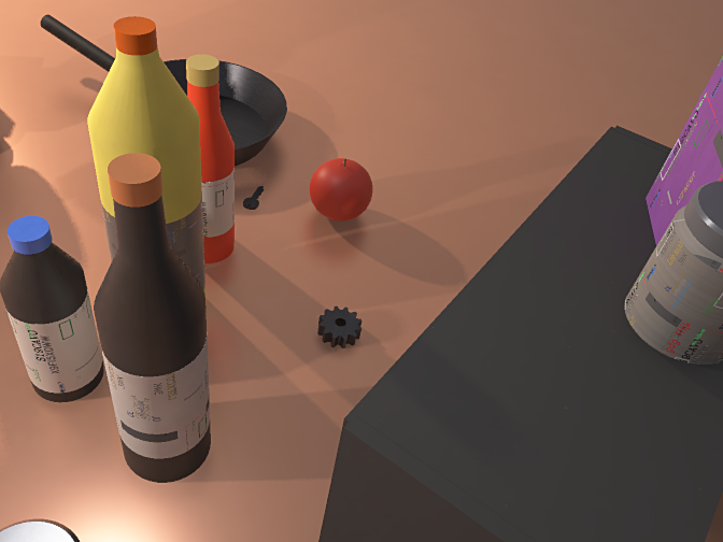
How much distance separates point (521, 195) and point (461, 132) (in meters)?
0.155

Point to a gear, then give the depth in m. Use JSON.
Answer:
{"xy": [339, 327], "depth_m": 0.704}

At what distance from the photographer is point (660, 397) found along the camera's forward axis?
16.43 inches

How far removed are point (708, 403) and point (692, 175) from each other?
0.525ft

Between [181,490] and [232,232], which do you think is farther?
[232,232]

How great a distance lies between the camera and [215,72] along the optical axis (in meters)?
0.626

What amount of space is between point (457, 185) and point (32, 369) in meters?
0.580

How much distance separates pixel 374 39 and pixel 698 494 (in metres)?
1.006

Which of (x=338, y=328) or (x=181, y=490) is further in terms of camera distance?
(x=338, y=328)

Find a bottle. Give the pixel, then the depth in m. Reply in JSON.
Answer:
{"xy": [213, 158], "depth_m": 0.671}

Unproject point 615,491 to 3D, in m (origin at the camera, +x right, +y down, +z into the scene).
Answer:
(0.133, 0.116, 0.367)

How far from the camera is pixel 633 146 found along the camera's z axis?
24.35 inches

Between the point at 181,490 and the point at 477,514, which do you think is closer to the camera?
the point at 477,514

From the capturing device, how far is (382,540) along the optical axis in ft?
1.356

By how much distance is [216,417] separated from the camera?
626 mm

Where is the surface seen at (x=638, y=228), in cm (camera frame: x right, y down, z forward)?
(21.1, -3.2, 53.4)

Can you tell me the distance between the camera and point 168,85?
0.519 metres

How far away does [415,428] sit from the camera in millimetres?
377

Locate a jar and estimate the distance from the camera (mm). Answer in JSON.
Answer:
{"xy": [717, 271], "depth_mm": 386}

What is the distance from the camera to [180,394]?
49.6 centimetres
